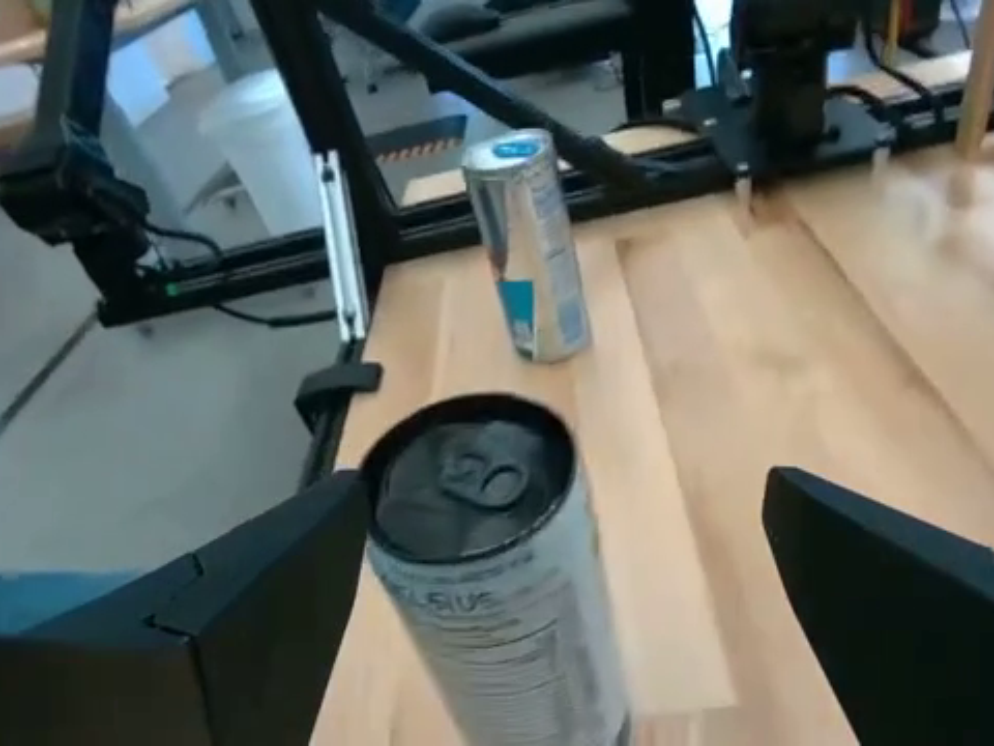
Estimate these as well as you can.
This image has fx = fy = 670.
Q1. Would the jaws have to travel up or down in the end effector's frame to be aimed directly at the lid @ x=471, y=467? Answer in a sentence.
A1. The gripper should go down.

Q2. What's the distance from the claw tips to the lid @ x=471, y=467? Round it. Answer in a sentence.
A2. The gap is 5 cm.

